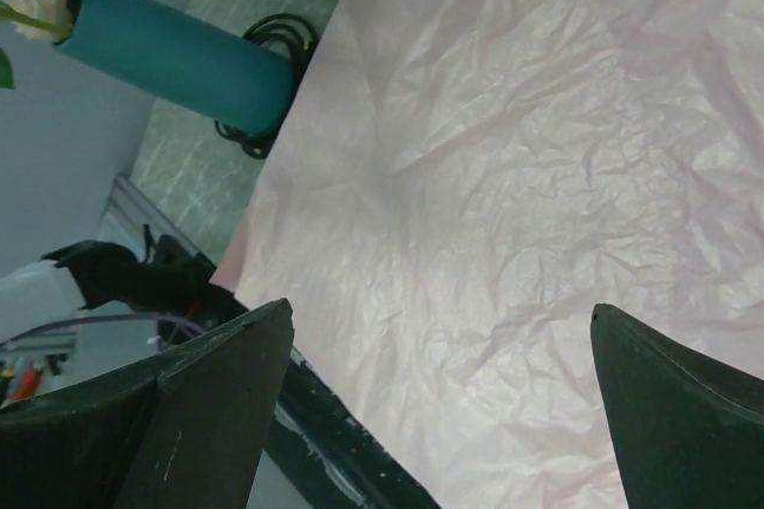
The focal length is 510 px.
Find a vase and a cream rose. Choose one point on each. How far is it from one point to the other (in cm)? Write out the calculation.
Vase: at (155, 47), depth: about 46.6 cm
Cream rose: at (40, 2), depth: about 41.3 cm
Offset across the image: about 6.4 cm
Depth offset = 46.6 - 41.3 = 5.3 cm
Total distance = sqrt(offset across the image^2 + depth offset^2) = sqrt(6.4^2 + 5.3^2) = 8.3 cm
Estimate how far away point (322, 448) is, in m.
0.517
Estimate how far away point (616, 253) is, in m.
0.373
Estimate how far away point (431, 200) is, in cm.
47.1
